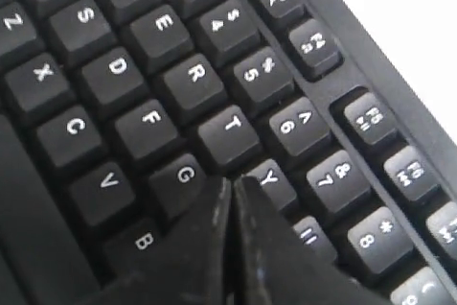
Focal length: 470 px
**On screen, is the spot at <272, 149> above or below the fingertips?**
above

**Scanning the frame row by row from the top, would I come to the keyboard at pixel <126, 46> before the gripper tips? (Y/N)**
Y

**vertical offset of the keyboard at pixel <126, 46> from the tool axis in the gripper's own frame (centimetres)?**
up by 4.0 centimetres

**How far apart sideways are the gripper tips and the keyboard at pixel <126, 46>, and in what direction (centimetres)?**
left by 3.1 centimetres

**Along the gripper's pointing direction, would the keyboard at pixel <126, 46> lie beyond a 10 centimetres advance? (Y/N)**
N

